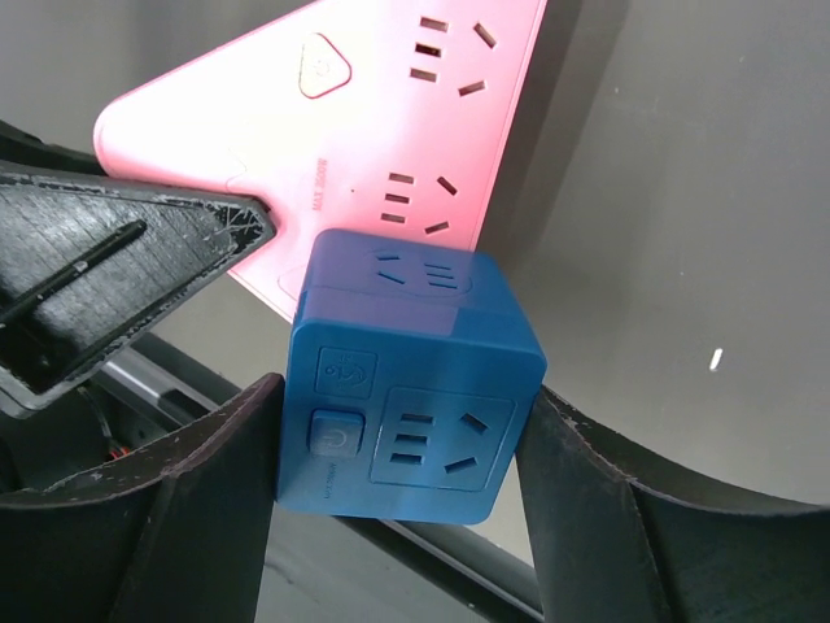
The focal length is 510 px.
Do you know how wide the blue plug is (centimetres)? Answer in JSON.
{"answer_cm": 5.8}

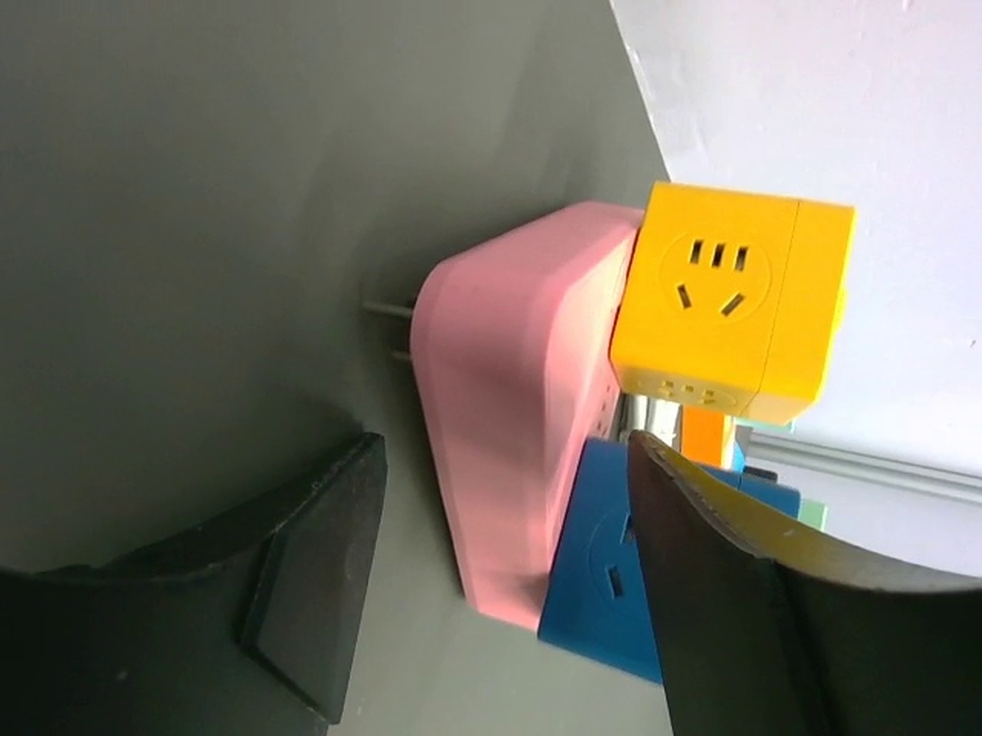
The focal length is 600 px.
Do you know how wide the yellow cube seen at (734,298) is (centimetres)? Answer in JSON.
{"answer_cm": 5.7}

